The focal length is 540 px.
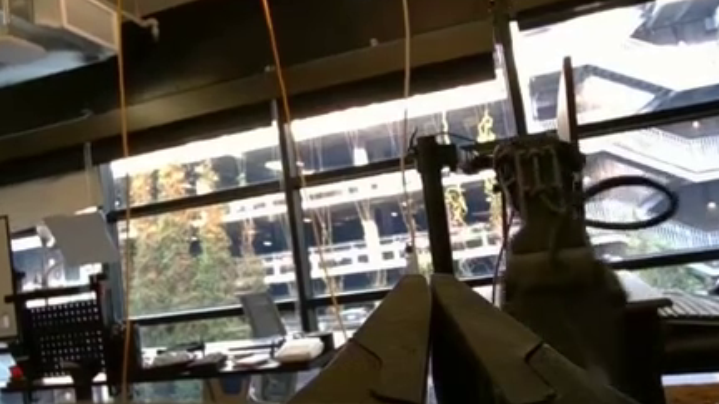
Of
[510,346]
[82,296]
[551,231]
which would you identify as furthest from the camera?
[82,296]

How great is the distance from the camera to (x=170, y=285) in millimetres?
3432

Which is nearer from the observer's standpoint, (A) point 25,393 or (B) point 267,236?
(A) point 25,393

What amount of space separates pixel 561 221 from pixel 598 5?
117.04 inches

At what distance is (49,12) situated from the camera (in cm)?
292.2

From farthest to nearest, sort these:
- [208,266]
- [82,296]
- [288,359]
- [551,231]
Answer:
[208,266], [82,296], [288,359], [551,231]

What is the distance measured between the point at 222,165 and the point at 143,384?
1398mm

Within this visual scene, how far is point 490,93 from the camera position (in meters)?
3.069

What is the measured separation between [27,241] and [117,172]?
770mm

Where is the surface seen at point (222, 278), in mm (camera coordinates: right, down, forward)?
(-858, 480, 3371)

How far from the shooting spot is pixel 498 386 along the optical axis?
0.062 meters

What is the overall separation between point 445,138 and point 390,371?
3.821 ft

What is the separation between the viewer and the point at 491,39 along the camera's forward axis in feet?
9.864

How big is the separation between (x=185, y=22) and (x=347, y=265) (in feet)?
6.018

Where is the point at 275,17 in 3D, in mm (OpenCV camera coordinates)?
(-509, -1120, 3284)

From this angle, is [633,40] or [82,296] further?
[633,40]

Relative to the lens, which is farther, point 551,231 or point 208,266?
point 208,266

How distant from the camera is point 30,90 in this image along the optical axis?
11.942 feet

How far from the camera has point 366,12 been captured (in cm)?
315.8

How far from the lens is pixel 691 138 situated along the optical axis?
9.662 ft

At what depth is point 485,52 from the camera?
3.035 m

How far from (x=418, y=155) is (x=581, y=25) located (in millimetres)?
2341

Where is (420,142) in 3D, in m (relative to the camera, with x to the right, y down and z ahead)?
(0.136, -0.133, 1.206)
